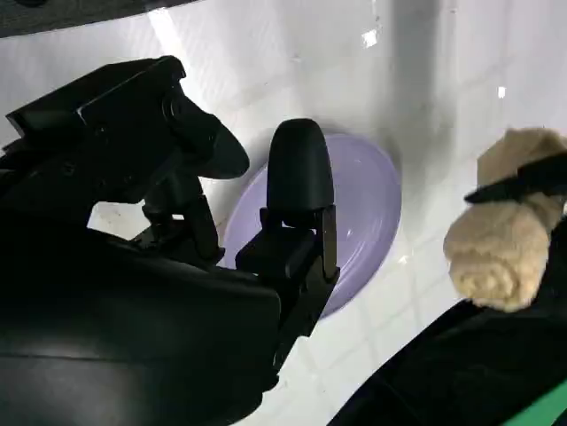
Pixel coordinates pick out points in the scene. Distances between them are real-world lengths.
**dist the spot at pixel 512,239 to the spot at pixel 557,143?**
around 0.09 m

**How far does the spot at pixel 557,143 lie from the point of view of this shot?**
around 0.26 m

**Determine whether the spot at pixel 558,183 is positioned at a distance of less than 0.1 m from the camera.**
no

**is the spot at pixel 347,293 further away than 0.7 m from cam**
no

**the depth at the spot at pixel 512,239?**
around 0.23 m

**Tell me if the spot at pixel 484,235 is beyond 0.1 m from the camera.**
yes

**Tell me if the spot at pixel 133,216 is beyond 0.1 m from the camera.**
yes

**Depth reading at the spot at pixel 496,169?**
around 0.29 m

